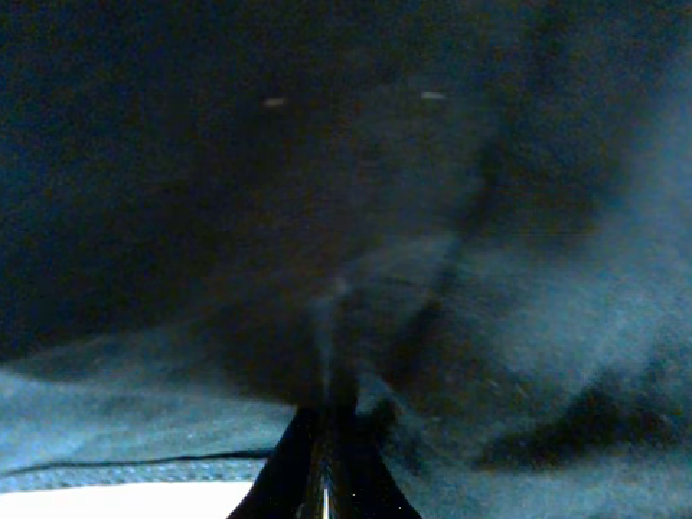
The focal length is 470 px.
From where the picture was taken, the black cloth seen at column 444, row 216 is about 0.085 m away.
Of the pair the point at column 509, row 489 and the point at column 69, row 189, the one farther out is the point at column 509, row 489.
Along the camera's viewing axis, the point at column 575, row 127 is 0.076 m out.
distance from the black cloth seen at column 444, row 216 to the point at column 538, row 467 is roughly 0.066 m
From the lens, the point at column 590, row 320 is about 0.095 m away.
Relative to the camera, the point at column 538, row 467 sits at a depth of 0.109 m.
